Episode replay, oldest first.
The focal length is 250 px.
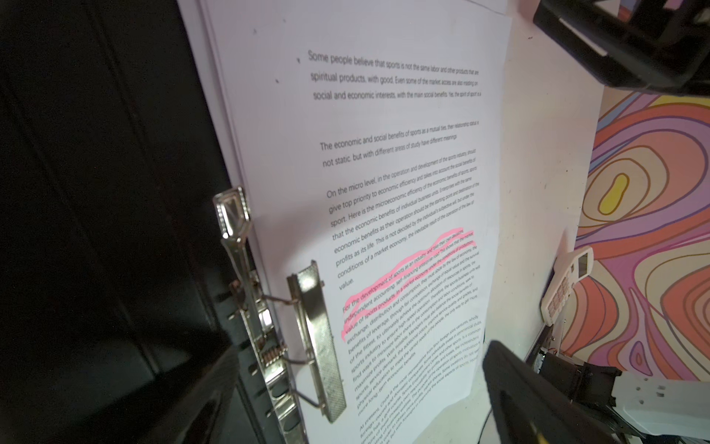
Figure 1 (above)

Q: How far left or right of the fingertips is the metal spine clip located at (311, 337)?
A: Left by 1.6 cm.
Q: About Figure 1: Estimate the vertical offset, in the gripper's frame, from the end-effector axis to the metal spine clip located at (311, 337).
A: Up by 0.8 cm.
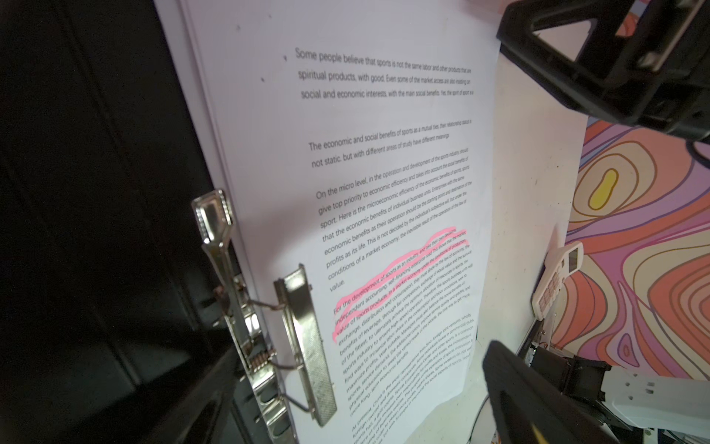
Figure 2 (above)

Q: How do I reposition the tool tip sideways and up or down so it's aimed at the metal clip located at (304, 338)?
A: Left by 1.8 cm; up by 1.0 cm.
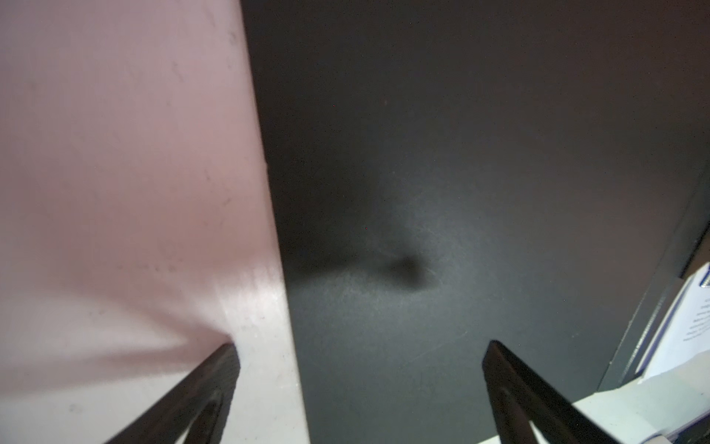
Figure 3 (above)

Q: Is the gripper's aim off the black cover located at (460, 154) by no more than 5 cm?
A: Nope.
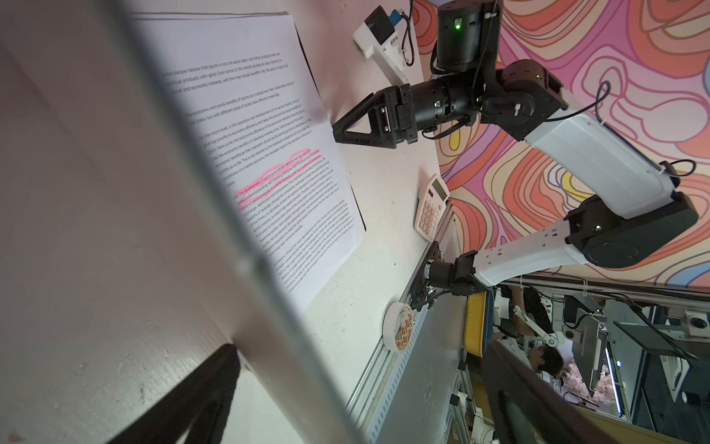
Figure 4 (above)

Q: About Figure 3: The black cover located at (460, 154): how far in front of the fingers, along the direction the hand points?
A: 3.0 cm.
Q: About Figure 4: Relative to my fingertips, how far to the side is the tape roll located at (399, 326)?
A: Right by 9.2 cm.
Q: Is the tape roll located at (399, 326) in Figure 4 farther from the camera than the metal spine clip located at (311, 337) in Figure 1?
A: Yep.
